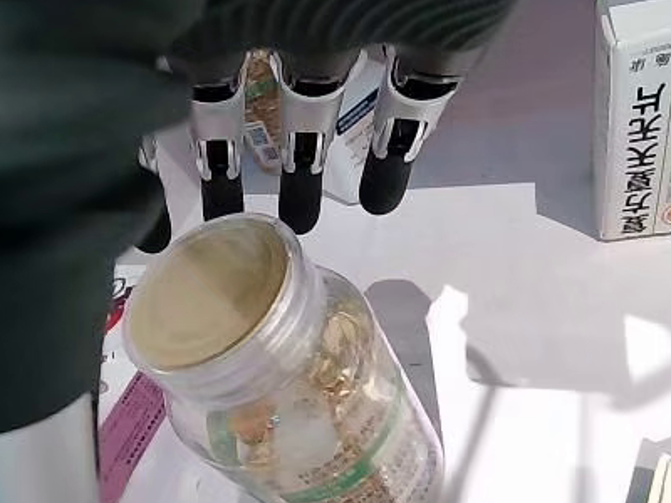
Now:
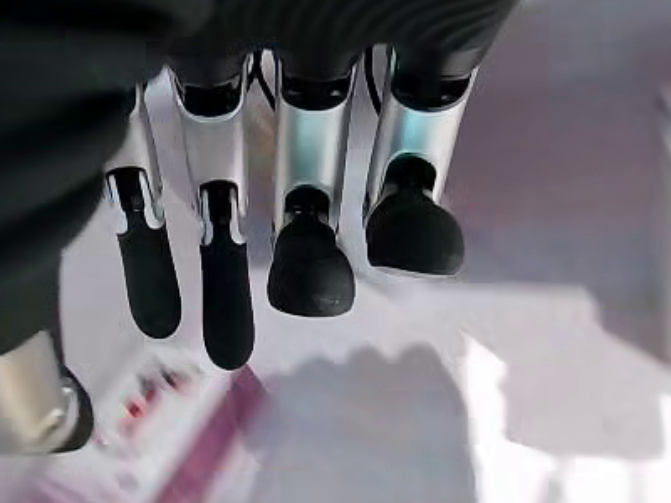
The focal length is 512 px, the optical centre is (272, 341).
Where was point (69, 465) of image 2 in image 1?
hidden
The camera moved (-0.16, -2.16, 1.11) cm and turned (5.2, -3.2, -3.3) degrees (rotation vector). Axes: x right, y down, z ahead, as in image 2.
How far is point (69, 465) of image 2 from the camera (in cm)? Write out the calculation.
Same point in image 1: hidden, so can't triangulate
Estimated depth ≈ 22.0 cm
